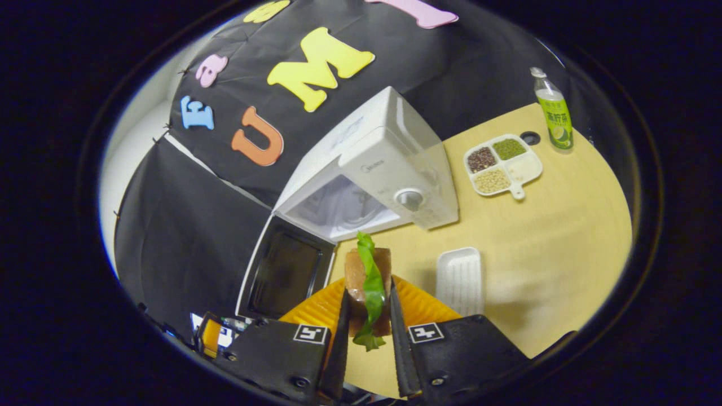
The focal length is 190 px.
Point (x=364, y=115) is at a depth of 31.1 centimeters.
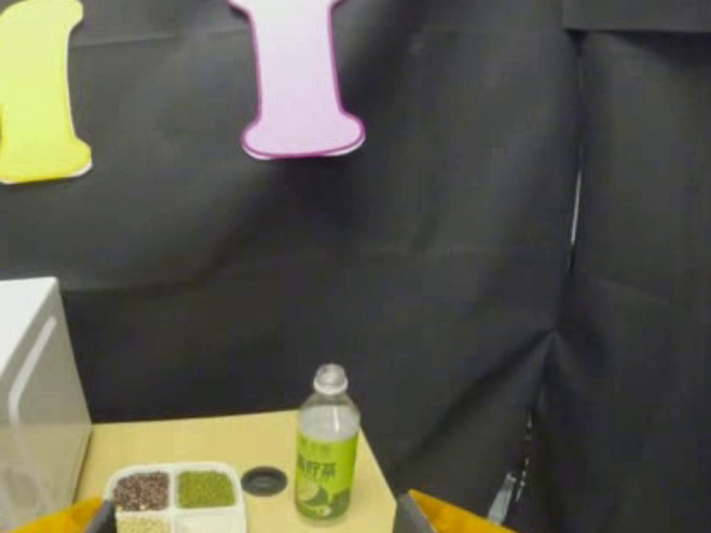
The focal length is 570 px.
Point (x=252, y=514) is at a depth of 55.9 centimeters.
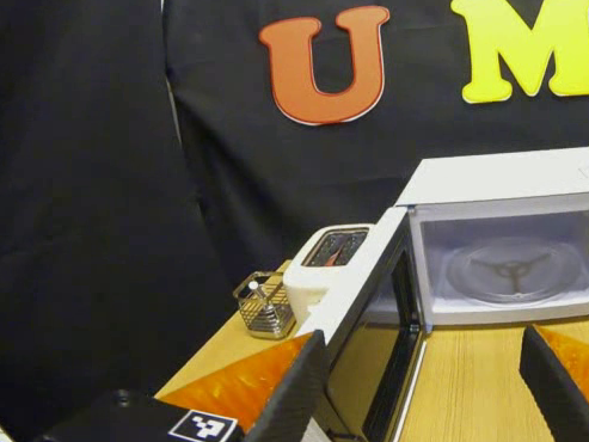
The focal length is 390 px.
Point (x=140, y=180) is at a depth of 87.1 centimeters.
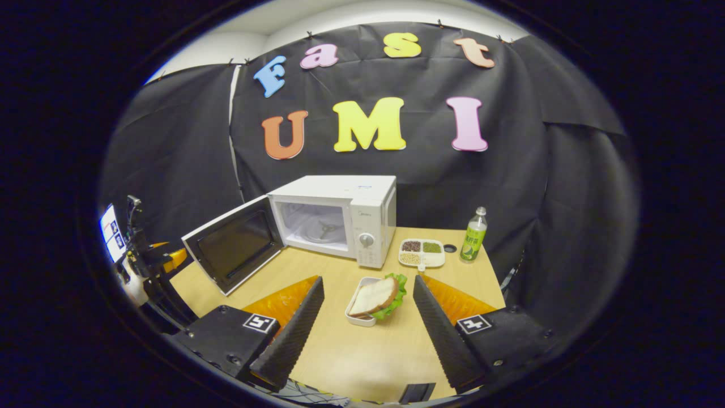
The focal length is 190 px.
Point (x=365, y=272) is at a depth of 54.4 centimeters.
